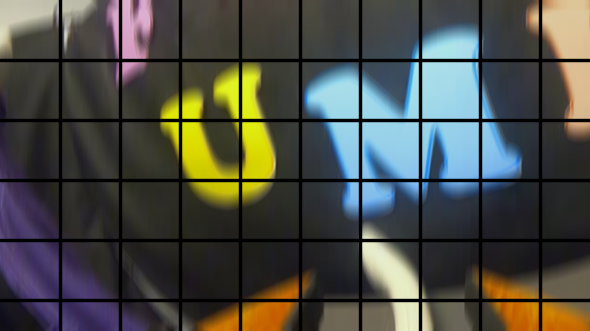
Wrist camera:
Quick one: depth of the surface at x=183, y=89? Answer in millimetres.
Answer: 737 millimetres.
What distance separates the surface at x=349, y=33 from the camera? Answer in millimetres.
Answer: 519 millimetres.
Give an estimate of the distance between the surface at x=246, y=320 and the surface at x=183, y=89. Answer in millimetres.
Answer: 737 millimetres.
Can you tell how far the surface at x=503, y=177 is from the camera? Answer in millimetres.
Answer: 444 millimetres.
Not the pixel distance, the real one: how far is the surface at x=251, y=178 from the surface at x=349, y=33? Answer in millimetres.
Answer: 412 millimetres.
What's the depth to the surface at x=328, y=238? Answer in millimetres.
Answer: 647 millimetres.
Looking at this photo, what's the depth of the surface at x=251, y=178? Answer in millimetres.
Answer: 702 millimetres.
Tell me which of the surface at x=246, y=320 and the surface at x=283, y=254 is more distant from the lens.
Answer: The surface at x=283, y=254.
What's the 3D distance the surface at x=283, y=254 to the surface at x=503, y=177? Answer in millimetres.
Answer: 520 millimetres.
